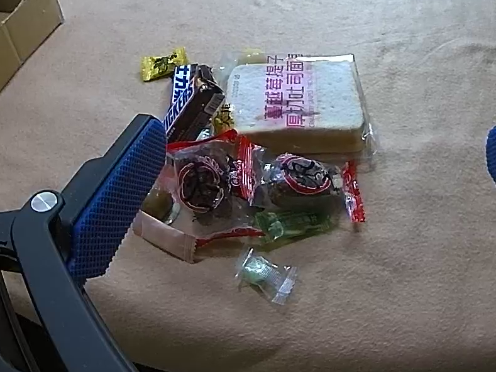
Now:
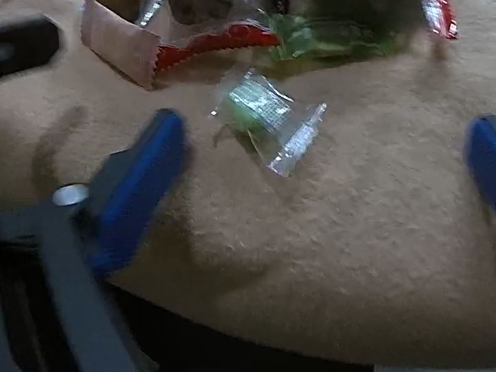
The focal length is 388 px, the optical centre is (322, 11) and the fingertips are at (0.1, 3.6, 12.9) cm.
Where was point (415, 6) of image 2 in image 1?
[339, 202]
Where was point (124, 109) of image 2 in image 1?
[179, 275]
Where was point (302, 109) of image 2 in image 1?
[284, 270]
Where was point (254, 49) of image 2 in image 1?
[250, 237]
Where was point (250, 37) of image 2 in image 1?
[247, 233]
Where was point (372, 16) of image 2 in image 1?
[315, 209]
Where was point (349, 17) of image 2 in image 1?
[302, 211]
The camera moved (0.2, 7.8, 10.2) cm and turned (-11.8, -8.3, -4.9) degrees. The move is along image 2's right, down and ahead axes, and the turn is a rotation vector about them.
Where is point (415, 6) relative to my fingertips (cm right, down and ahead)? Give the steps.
Same point in image 1: (339, 202)
Lens distortion: too large to triangulate
Estimated depth ≈ 14.7 cm
Right of the camera = (x - centre x) × depth / focal length = (415 - 322) × 14.7 / 388 = 3.5 cm
Down from the camera = (y - centre y) × depth / focal length = (6 - 11) × 14.7 / 388 = -0.2 cm
Offset = (right, down, depth) - fingertips = (3.5, -0.2, 14.7) - (0.1, 3.6, 12.9) = (3.4, -3.8, 1.8) cm
Between the fingers? no
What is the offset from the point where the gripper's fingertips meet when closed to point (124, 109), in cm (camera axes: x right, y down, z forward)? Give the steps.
Same point in image 1: (179, 275)
Lens distortion: too large to triangulate
Estimated depth ≈ 12.6 cm
Right of the camera ≈ -7.3 cm
Down from the camera ≈ 3.6 cm
Offset = (right, down, depth) - fingertips = (-7.3, 3.6, 12.6) - (0.1, 3.6, 12.9) = (-7.4, 0.0, -0.3) cm
Between the fingers? no
